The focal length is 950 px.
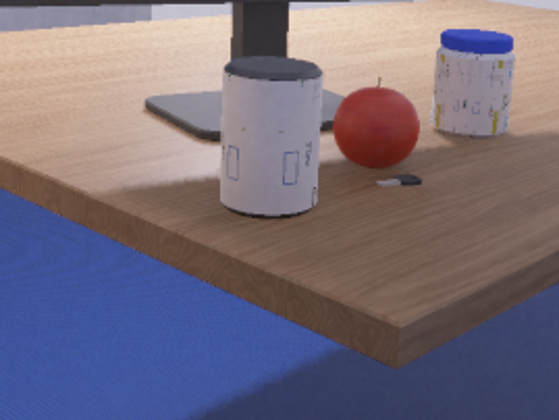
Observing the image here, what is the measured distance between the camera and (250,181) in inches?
27.54

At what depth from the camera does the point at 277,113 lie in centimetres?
68.0

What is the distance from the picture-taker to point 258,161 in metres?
0.693

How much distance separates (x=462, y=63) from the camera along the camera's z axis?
3.061 ft

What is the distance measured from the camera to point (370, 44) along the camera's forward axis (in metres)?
1.508

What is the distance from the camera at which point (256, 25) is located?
99.2 cm

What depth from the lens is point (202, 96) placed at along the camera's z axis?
1049 mm
